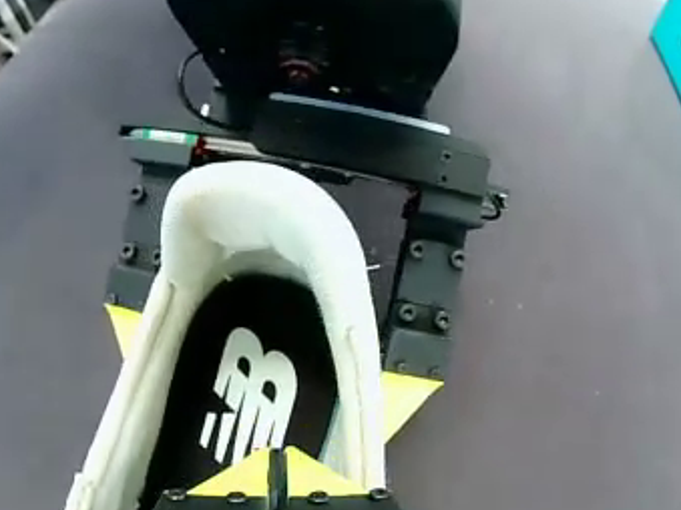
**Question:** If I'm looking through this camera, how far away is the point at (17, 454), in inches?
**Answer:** 5.8 inches

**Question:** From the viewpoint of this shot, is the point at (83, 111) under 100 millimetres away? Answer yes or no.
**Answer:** no

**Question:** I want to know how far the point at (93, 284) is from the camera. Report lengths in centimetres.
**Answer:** 19.1 centimetres

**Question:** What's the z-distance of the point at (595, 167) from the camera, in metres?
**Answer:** 0.253 metres

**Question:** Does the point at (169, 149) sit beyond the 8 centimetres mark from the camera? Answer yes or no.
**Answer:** yes

